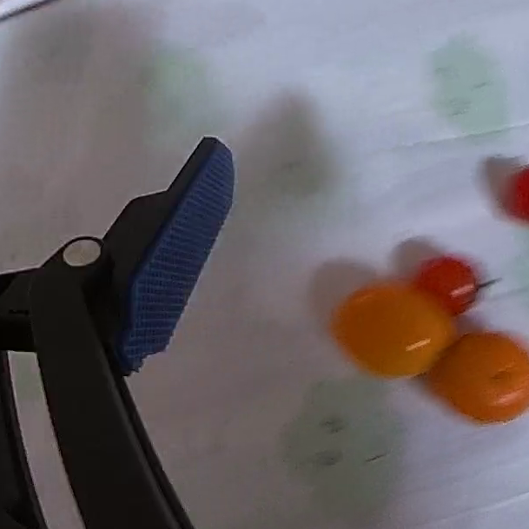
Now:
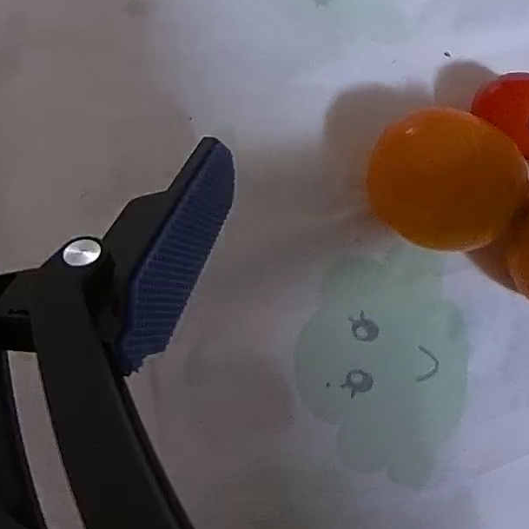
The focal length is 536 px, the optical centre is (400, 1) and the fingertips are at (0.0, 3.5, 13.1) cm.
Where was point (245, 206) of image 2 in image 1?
[246, 344]
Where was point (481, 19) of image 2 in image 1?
[432, 204]
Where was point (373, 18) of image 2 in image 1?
[345, 207]
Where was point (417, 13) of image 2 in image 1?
[379, 202]
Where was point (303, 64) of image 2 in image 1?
[289, 245]
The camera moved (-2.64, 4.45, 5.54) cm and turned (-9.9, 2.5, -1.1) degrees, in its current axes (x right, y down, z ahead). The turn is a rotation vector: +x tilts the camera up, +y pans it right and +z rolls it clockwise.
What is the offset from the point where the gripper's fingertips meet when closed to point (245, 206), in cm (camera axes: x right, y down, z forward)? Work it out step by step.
Match in image 1: (246, 344)
Lens distortion: too large to triangulate
Depth: about 13.6 cm
Right of the camera: about -4.3 cm
Down from the camera: about 5.7 cm
From the fingertips = (right, down, depth) - fingertips = (-4.3, 5.7, 13.6) - (0.0, 3.5, 13.1) = (-4.3, 2.2, 0.5) cm
Would closing now pinch that exact spot? no
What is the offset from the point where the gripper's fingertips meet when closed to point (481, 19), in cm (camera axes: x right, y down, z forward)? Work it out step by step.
Match in image 1: (432, 204)
Lens distortion: too large to triangulate
Depth: about 18.8 cm
Right of the camera = (x - centre x) * depth / focal length = (481 - 400) * 18.8 / 536 = 2.8 cm
Down from the camera = (y - centre y) * depth / focal length = (19 - 1) * 18.8 / 536 = 0.6 cm
From the fingertips = (right, down, depth) - fingertips = (2.8, 0.6, 18.8) - (0.0, 3.5, 13.1) = (2.8, -2.9, 5.7) cm
Would closing now pinch that exact spot? no
